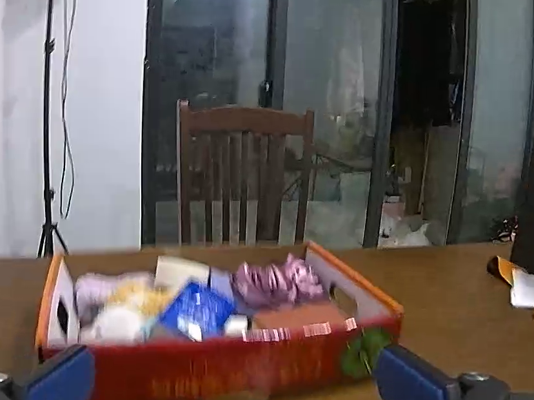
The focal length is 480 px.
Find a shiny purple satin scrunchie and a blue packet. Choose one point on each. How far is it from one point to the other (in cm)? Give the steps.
Shiny purple satin scrunchie: at (291, 283), depth ~ 55.3 cm
Blue packet: at (198, 312), depth ~ 42.0 cm
Offset across the image ~ 9.7 cm
Depth offset = 55.3 - 42.0 = 13.3 cm
Total distance = sqrt(offset across the image**2 + depth offset**2) = sqrt(9.7**2 + 13.3**2) = 16.5 cm
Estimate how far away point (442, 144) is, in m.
2.63
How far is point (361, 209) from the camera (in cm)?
246.6
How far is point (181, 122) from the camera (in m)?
1.33
